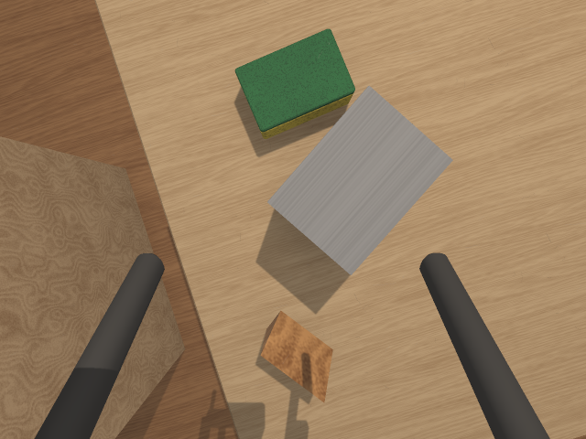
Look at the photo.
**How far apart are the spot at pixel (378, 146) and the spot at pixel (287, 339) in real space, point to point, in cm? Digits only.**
19.1

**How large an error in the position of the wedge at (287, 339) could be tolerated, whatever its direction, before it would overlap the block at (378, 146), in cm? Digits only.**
7.7

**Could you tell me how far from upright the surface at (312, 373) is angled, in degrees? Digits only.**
24

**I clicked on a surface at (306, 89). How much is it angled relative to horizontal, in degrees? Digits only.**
0

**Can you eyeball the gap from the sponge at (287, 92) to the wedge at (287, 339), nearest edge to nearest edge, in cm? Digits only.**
17.4

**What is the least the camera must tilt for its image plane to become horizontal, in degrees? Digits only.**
2

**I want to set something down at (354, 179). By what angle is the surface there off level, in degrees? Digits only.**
0

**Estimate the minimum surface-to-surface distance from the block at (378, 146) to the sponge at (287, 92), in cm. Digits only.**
1.8

